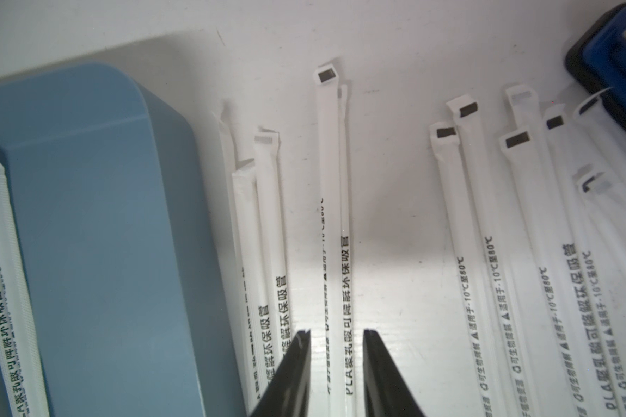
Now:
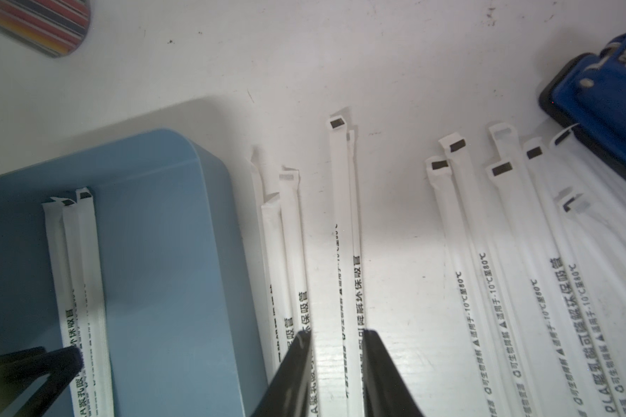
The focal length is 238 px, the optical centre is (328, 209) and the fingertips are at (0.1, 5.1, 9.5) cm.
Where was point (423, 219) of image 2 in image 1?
[423, 196]
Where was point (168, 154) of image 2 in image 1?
[108, 105]
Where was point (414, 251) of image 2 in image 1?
[411, 232]
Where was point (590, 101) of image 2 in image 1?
out of view
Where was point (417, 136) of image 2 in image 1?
[421, 97]
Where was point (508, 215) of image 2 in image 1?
[520, 193]
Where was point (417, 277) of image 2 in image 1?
[413, 262]
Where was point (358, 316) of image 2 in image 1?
[344, 305]
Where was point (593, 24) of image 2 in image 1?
out of view
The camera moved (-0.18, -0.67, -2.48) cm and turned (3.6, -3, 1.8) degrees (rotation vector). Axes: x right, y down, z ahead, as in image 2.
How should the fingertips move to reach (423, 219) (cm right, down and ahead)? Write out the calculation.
In image 1: (423, 196)
Lens distortion: small
With the camera's turn undone = (423, 196) rotated by (-3.6, 3, -1.8) degrees = (437, 208)
Disparity in x = 437 − 423 = 14 px
Pixels from centre = 437 − 328 = 109 px
Depth = (focal length × move right − pixels from centre × move ahead) ÷ disparity = (238 × (-0.18) − 109 × (-2.48)) ÷ 14 = (-42.84 − (-270.32)) ÷ 14 = 227.48 ÷ 14 = 16.2 cm
Right of the camera = (x − centre x) × depth ÷ focal length = (423 − 328) × 16.2 ÷ 238 = 6.5 cm
Down from the camera = (y − centre y) × depth ÷ focal length = (219 − 209) × 16.2 ÷ 238 = 0.7 cm
From the fingertips = (right, down, depth) − fingertips = (6.5, 0.7, 16.2) − (0.1, 5.1, 9.5) = (6.4, -4.4, 6.7) cm
Between the fingers? no
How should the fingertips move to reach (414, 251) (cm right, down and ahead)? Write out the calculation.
In image 1: (411, 232)
Lens distortion: small
With the camera's turn undone = (411, 232) rotated by (-3.6, 3, -1.8) degrees = (427, 245)
Disparity in x = 427 − 414 = 13 px
Pixels from centre = 427 − 328 = 99 px
Depth = (focal length × move right − pixels from centre × move ahead) ÷ disparity = (238 × (-0.18) − 99 × (-2.48)) ÷ 13 = (-42.84 − (-245.52)) ÷ 13 = 202.68 ÷ 13 = 15.6 cm
Right of the camera ≈ 5.6 cm
Down from the camera ≈ 2.6 cm
From the fingertips = (right, down, depth) − fingertips = (5.6, 2.6, 15.6) − (0.1, 5.1, 9.5) = (5.5, -2.5, 6.1) cm
Between the fingers? no
